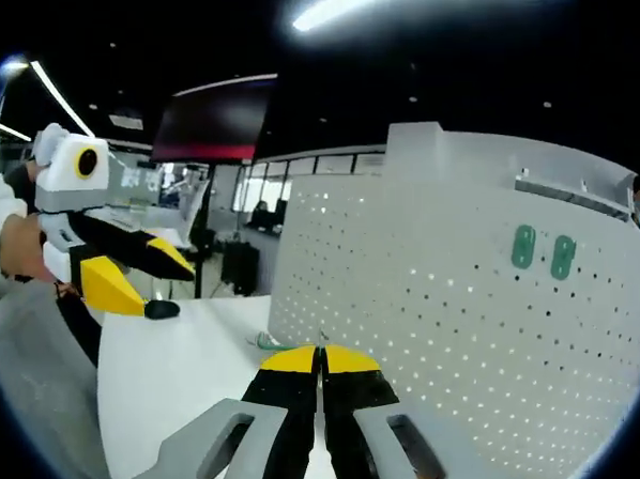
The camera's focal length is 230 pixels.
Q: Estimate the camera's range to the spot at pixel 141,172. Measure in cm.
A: 373.6 cm
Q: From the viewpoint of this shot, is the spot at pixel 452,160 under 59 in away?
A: nope
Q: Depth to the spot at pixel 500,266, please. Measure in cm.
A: 18.5 cm
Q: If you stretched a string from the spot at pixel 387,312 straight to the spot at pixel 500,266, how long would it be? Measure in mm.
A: 158 mm
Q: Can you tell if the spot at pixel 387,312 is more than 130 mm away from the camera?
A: yep
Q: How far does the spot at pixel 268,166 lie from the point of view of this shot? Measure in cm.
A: 567.2 cm
